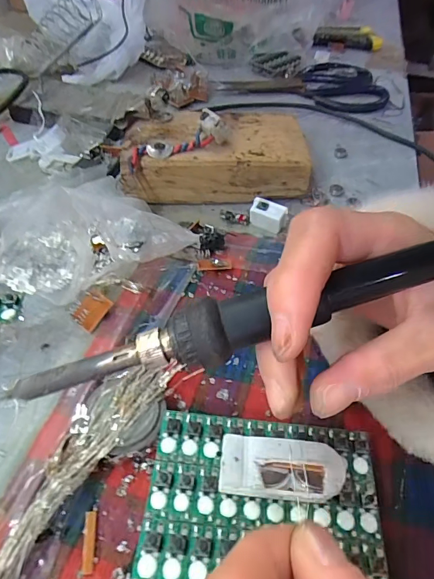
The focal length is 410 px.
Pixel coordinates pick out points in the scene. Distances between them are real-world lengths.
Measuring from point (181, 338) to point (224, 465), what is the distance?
2.72 inches

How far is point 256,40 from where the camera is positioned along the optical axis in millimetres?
488

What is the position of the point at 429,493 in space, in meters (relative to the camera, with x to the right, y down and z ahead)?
(0.097, 0.093, 0.186)

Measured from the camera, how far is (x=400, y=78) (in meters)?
0.51

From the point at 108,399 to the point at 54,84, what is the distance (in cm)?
36.9

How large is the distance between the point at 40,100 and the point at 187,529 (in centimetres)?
39.6

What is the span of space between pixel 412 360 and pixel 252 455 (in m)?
0.08

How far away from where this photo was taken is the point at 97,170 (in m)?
0.32

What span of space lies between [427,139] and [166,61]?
3.952 ft

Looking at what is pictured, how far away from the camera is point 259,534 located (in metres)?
0.11

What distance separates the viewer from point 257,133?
0.33m

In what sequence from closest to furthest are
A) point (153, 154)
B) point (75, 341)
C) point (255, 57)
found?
1. point (75, 341)
2. point (153, 154)
3. point (255, 57)

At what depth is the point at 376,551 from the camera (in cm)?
16.0

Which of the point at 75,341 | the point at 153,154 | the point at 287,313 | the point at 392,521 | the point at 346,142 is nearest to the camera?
the point at 287,313

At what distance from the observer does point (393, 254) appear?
135mm

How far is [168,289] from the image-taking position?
26.1 cm

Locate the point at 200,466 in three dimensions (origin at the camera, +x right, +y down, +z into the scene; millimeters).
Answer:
(-7, 76, 179)

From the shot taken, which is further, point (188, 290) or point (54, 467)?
point (188, 290)

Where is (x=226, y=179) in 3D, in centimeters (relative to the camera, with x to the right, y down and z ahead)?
(0.7, -8.5, 30.8)

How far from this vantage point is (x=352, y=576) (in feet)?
0.32

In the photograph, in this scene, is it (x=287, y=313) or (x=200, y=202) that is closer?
(x=287, y=313)

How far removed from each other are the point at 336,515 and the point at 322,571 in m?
0.08

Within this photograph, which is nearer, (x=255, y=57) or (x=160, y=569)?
(x=160, y=569)
